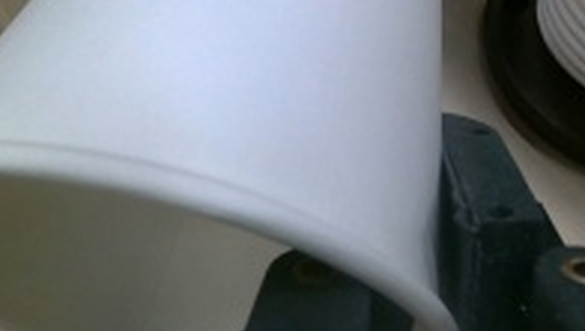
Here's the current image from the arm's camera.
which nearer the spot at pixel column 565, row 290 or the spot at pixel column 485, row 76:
The spot at pixel column 565, row 290.
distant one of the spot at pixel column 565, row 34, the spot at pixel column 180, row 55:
The spot at pixel column 565, row 34.
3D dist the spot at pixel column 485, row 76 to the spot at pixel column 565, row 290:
6.0 inches.
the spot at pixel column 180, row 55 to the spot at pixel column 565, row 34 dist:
5.8 inches.
